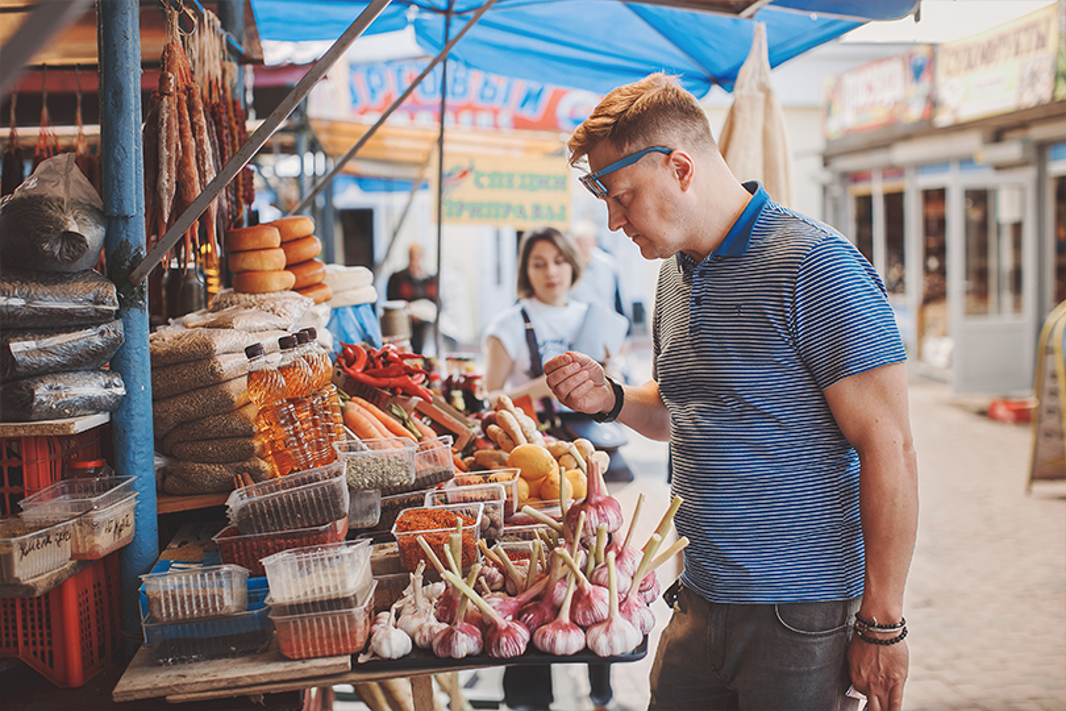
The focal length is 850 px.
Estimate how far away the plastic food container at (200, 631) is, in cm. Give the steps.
Endpoints: (147, 645), (268, 615)
Actual span ≈ 27.6 cm
Apparent span = √((268 − 147)² + (645 − 615)²) = 125 px
Depth = focal length × actual span / apparent span = 850 × 27.6 / 125 = 187.7 cm
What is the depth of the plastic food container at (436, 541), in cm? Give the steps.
Endpoints: (391, 531), (478, 531)
Actual span ≈ 22.0 cm
Apparent span = 478 − 391 = 87 px
Depth = focal length × actual span / apparent span = 850 × 22.0 / 87 = 214.9 cm
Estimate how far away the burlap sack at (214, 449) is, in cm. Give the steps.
Endpoints: (171, 455), (269, 446)
Actual span ≈ 26.5 cm
Apparent span = √((269 − 171)² + (455 − 446)²) = 98 px
Depth = focal length × actual span / apparent span = 850 × 26.5 / 98 = 229.8 cm
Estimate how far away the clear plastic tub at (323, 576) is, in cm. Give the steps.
Endpoints: (267, 579), (370, 564)
Actual span ≈ 22.7 cm
Apparent span = √((370 − 267)² + (579 − 564)²) = 104 px
Depth = focal length × actual span / apparent span = 850 × 22.7 / 104 = 185.5 cm
